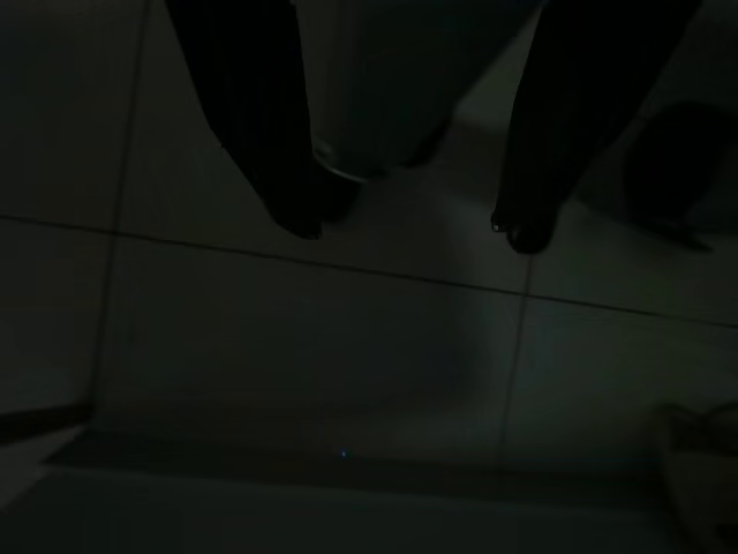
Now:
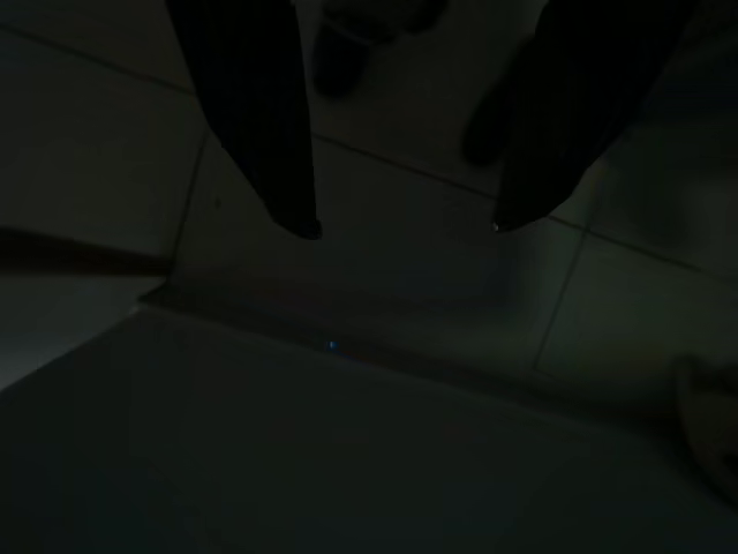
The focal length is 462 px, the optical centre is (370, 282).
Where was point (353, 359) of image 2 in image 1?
[295, 482]
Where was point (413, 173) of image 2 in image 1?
[330, 272]
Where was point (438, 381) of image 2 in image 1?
[394, 488]
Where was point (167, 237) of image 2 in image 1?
[82, 382]
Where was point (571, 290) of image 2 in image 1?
[524, 359]
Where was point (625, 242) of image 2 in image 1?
[570, 301]
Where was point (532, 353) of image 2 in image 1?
[496, 433]
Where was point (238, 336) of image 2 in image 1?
[160, 484]
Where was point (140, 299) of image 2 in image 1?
[48, 460]
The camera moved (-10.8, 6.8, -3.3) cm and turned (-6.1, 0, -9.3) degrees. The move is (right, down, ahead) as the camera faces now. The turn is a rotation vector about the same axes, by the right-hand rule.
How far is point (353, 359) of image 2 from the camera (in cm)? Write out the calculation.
Match in image 1: (295, 482)
Lens distortion: small
With the camera's turn undone = (295, 482) rotated by (6.1, 0, 9.3) degrees = (272, 412)
Shift in x = 272 − 353 = -81 px
Pixels from centre = 272 − 370 = -98 px
Depth = (focal length × move right − pixels from centre × move ahead) / shift = (462 × (-10.8) − (-98) × (-3.3)) / (-81) = (-4989.6 − 323.4) / (-81) = -5313 / (-81) = 65.6 cm
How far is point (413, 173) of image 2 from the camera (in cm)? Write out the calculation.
Match in image 1: (330, 272)
Lens distortion: small
With the camera's turn undone = (330, 272) rotated by (6.1, 0, 9.3) degrees = (336, 216)
Shift in x = 336 − 413 = -77 px
Pixels from centre = 336 − 370 = -34 px
Depth = (focal length × move right − pixels from centre × move ahead) / shift = (462 × (-10.8) − (-34) × (-3.3)) / (-77) = (-4989.6 − 112.2) / (-77) = -5101.8 / (-77) = 66.3 cm
